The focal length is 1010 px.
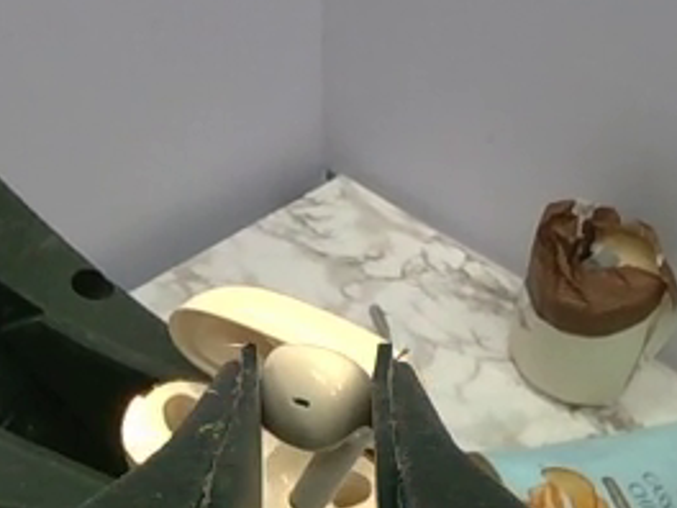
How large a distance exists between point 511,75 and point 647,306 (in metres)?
0.23

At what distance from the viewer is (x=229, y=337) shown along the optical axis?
0.19m

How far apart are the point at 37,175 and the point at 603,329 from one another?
47.9cm

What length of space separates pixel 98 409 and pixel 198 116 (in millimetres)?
759

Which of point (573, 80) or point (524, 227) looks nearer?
point (573, 80)

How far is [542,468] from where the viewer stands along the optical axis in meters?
0.74

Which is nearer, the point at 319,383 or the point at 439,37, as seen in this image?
the point at 319,383

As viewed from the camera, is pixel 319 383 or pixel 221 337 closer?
pixel 319 383

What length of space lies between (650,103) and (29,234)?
2.094 ft

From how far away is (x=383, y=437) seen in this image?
0.374 ft

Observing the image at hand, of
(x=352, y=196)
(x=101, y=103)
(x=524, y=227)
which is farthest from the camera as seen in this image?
(x=352, y=196)

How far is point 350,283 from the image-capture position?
0.95 meters

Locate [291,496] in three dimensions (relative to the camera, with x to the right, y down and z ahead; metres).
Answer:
(-0.008, 0.044, 0.182)

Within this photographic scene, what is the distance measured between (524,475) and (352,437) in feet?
2.01

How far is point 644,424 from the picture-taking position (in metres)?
0.82

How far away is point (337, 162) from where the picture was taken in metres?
1.10

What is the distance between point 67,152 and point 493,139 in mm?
375

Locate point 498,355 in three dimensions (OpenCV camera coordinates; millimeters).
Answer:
(141, 89, 882)

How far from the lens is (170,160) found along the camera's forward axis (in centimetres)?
95.1

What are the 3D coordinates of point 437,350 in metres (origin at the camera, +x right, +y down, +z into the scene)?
(0.087, 0.085, 0.888)

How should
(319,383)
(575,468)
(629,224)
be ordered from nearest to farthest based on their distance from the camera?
(319,383)
(575,468)
(629,224)

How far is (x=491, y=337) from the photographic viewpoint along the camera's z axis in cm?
90.0

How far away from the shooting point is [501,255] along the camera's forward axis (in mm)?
973
